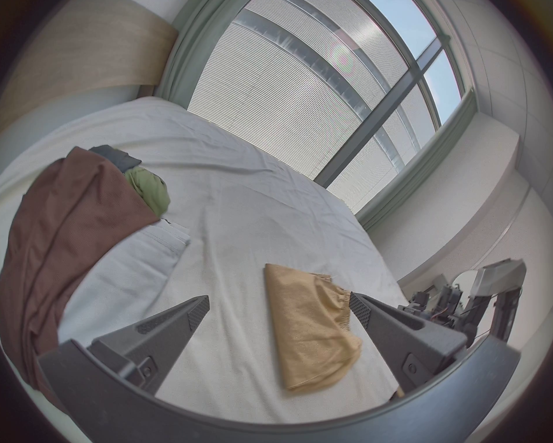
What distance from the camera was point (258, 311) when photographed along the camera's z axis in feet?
0.856

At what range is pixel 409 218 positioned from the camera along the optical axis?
150.2 cm

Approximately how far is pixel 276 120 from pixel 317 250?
1.044 meters

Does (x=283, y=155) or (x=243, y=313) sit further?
(x=283, y=155)

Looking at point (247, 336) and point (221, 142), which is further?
point (221, 142)

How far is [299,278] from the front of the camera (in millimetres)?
322

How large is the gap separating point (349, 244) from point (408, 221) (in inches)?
57.82

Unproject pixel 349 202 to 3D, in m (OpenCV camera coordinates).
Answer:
(0.847, -0.218, 1.632)

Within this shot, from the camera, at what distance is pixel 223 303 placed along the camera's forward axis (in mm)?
235

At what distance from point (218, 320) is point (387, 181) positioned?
2021 mm

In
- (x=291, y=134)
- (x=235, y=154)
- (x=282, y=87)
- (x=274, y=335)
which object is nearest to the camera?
(x=274, y=335)

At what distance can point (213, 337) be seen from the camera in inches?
7.28

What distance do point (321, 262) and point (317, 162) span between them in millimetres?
1161

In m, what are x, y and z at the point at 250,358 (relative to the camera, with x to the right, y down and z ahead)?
(-0.042, 0.221, 0.188)

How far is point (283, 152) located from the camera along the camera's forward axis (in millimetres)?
1240

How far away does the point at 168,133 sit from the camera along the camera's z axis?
0.466 metres

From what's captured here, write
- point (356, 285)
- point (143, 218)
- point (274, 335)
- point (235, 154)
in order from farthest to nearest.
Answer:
1. point (235, 154)
2. point (356, 285)
3. point (274, 335)
4. point (143, 218)

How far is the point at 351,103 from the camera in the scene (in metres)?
1.015

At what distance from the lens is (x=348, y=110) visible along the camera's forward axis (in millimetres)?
1058

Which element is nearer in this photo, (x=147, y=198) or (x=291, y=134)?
(x=147, y=198)

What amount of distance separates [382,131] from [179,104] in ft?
5.599

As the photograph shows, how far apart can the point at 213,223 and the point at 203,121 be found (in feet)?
2.790

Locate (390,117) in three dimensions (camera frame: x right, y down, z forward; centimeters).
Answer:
(107.2, -98.2, 102.8)
